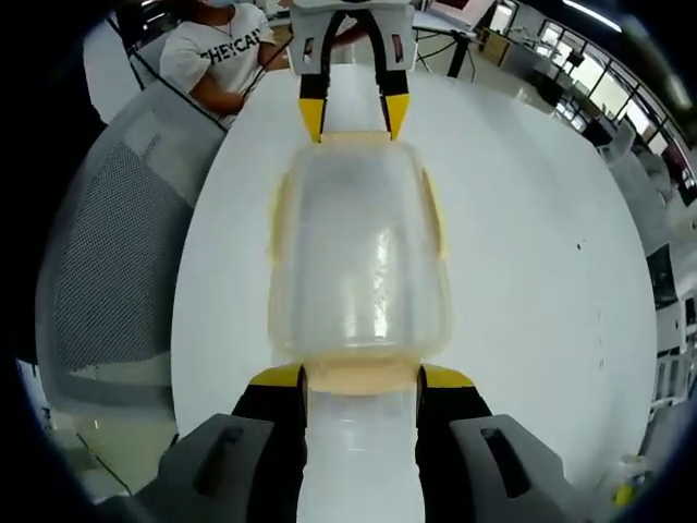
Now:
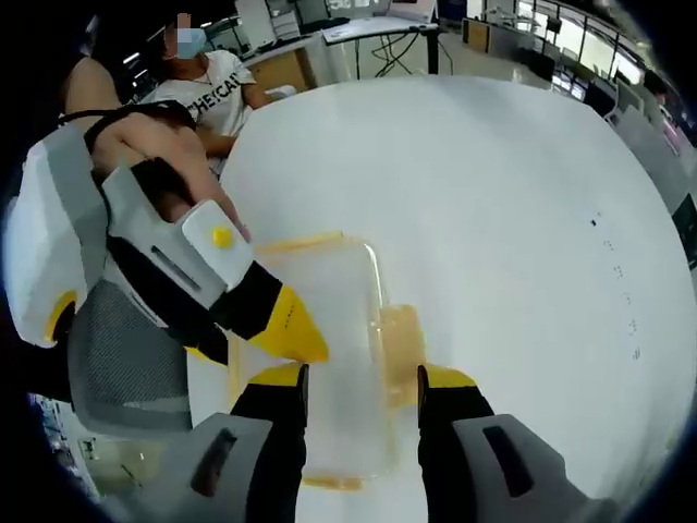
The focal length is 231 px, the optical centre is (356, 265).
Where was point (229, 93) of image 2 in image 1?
[246, 48]
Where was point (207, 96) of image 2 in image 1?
[224, 46]
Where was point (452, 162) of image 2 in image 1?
[466, 163]
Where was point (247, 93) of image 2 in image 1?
[264, 53]
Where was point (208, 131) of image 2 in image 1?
[214, 84]
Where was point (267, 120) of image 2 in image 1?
[285, 83]
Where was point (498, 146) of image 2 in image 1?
[505, 158]
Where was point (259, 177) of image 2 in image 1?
[276, 135]
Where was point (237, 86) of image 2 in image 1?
[257, 43]
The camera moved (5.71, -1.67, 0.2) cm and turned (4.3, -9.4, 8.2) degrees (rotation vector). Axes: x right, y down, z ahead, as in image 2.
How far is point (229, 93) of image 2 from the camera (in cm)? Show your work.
In image 1: (246, 48)
Lens distortion: too large to triangulate
Estimated depth ≈ 52.1 cm
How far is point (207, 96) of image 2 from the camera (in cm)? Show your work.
In image 1: (224, 46)
Lens distortion: too large to triangulate
Estimated depth ≈ 46.5 cm
